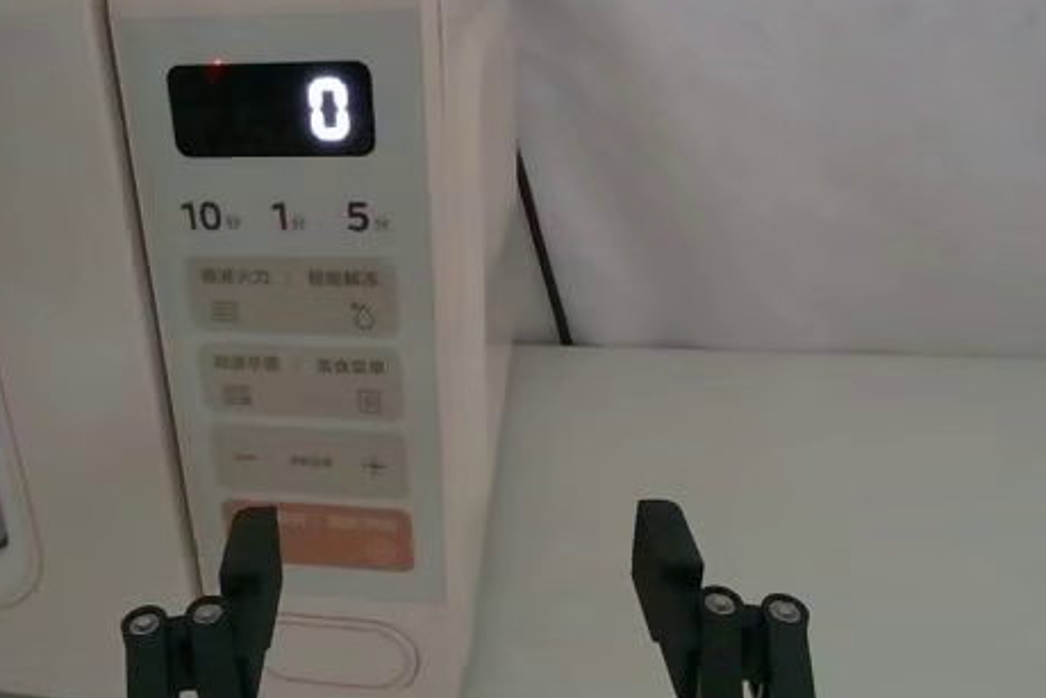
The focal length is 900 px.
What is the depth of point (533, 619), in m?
0.35
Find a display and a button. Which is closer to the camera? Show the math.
Display: at (235, 110), depth ≈ 22.4 cm
Button: at (260, 458), depth ≈ 26.0 cm
Comparison: 22.4 < 26.0
Closer: display
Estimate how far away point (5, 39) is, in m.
0.23
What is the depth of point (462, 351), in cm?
26.7
